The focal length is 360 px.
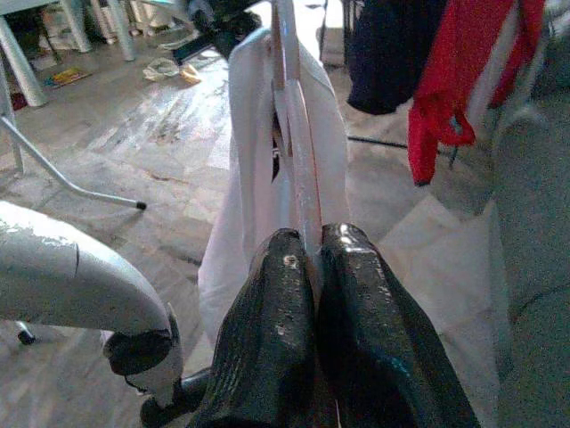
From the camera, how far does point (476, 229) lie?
3.224 feet

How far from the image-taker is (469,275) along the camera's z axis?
0.889 m

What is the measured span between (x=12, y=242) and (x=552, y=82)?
988 mm

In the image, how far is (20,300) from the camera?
305mm

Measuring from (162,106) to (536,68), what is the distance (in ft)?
4.668

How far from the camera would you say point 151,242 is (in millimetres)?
1043

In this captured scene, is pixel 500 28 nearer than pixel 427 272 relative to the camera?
Yes

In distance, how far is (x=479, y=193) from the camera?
3.557 ft

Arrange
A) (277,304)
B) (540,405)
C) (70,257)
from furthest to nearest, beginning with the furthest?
(540,405)
(70,257)
(277,304)

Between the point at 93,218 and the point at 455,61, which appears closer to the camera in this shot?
the point at 455,61

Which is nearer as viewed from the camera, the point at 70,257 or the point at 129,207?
the point at 70,257

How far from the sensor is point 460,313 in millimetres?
831

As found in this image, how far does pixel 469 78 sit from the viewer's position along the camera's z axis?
71.2cm

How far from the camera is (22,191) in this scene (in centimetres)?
124.0

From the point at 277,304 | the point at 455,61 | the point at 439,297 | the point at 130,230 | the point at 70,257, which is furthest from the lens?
the point at 130,230

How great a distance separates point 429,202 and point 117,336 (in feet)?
3.024

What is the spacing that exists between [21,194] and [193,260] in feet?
2.360

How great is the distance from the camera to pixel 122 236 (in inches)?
41.91

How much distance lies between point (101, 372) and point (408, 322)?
2.967ft

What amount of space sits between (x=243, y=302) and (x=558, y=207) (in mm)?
638

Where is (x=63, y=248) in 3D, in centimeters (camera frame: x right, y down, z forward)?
(-20.1, 3.5, 32.6)

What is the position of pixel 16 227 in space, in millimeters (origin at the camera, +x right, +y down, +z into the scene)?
(-225, 15, 300)

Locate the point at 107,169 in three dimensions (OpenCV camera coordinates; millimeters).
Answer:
(-650, -147, 1312)
